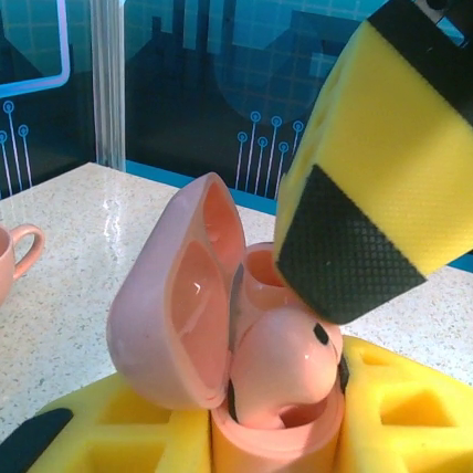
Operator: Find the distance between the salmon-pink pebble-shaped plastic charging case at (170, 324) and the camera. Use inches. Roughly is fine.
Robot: 2 in.
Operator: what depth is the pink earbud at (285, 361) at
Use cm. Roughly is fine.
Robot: 6 cm.
